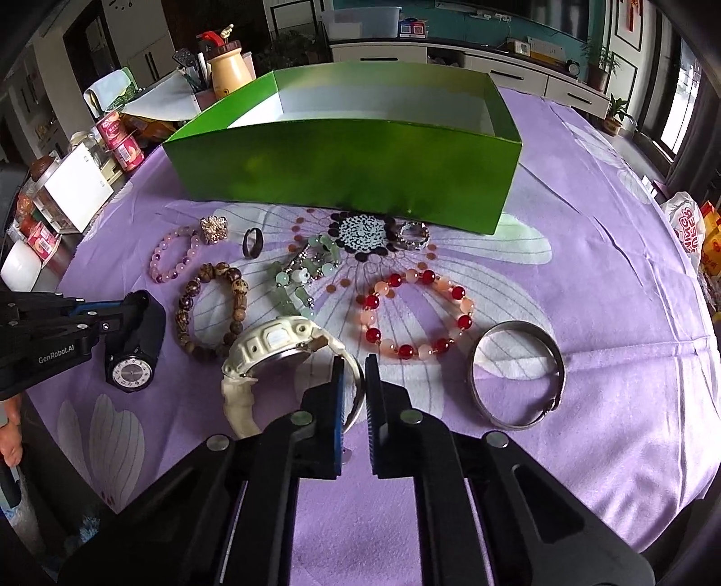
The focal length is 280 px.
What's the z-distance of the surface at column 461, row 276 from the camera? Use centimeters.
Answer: 16.1 centimeters
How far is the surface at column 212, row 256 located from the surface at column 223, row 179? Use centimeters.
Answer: 6.8 centimeters
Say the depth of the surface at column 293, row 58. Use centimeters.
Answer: 136.8 centimeters
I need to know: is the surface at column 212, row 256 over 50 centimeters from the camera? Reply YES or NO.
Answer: NO
